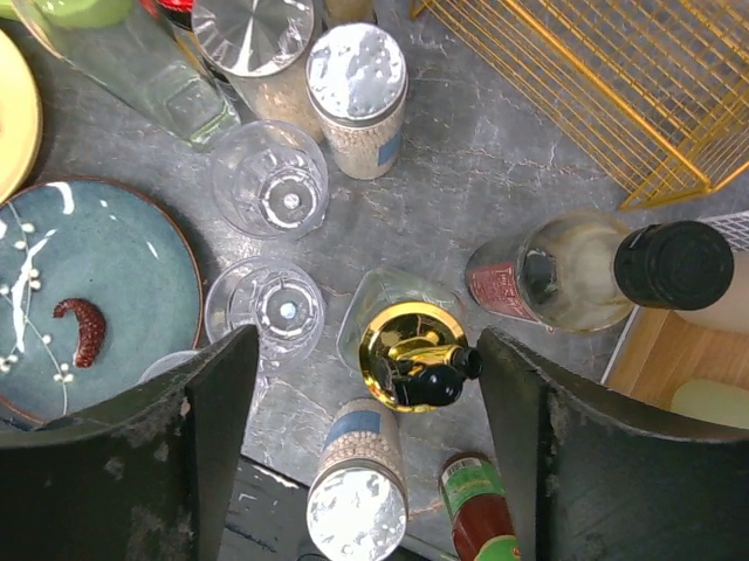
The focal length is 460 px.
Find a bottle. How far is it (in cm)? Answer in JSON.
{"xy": [581, 271], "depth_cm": 21.2}
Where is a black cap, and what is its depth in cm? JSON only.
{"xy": [674, 265], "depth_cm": 15.3}
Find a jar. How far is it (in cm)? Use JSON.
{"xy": [357, 76], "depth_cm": 25.4}
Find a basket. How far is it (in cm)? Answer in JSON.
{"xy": [640, 78], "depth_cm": 40.2}
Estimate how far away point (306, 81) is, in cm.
27.8
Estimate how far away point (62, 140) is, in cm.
40.8
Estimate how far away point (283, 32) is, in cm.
25.3
